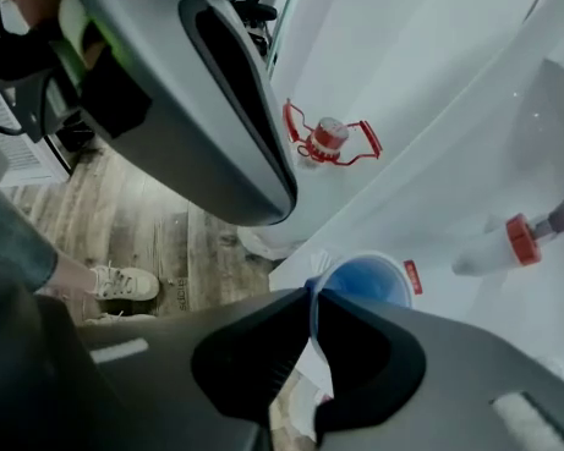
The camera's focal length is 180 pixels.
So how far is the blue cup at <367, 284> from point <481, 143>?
12.9 centimetres

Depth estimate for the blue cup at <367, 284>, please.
13.3 centimetres

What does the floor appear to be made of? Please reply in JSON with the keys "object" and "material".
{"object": "floor", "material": "wood or wood-look planks"}

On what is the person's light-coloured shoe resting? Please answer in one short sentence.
The shoe is resting on the wood-look floor.

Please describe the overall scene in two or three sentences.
The view looks past dark gripper fingers toward a cup with a blue interior and a smooth white surface. A small clear container with red parts and another pale container with a red band are also visible. On the left, a person's leg and a light-coloured shoe can be seen above a wood-look floor.

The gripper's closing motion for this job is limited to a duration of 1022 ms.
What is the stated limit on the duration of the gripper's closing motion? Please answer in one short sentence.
The closing motion is limited to 1022 ms.

